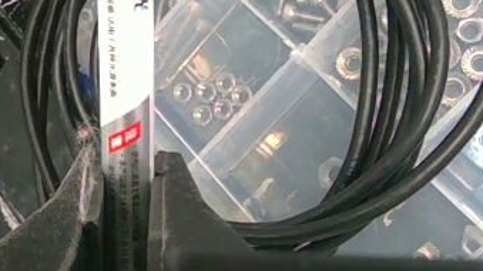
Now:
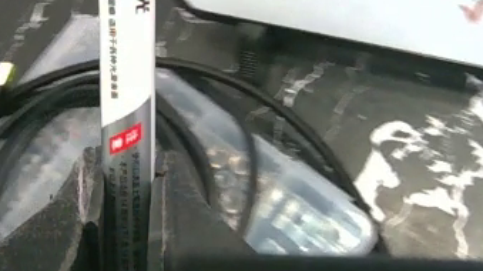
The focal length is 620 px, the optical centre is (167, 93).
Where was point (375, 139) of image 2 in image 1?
out of view
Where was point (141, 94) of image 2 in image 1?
moved
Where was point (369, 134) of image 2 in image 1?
out of view
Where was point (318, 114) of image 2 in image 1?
out of view
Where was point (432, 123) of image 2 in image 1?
out of view
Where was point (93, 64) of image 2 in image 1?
out of view
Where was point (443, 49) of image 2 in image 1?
out of view
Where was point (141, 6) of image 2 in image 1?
moved
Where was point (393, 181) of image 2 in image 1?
out of view
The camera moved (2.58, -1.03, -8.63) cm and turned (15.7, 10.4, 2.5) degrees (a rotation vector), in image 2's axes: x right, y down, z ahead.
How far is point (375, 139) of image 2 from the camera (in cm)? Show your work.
Same point in image 1: out of view, so can't triangulate
Depth by eye ~ 32.6 cm
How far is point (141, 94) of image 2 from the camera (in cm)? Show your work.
Same point in image 1: it moved, so can't triangulate
Depth by eye ~ 11.2 cm
